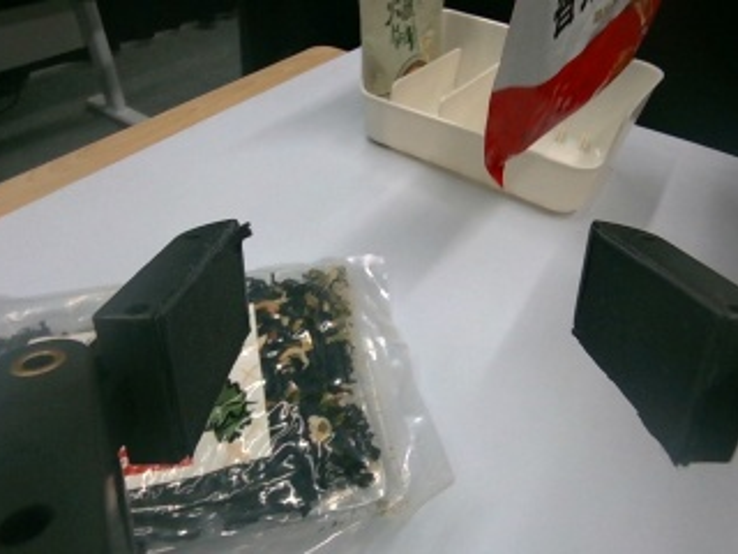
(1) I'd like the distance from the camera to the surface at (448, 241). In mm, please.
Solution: Roughly 382 mm from the viewpoint.
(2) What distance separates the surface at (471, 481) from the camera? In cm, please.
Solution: 24.8 cm, roughly.
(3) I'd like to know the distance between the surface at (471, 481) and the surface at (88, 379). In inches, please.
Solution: About 8.7 in.
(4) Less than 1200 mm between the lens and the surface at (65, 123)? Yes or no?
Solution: No.
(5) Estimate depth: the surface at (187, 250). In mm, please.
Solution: The depth is 91 mm.
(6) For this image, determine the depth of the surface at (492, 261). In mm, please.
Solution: Estimated at 368 mm.
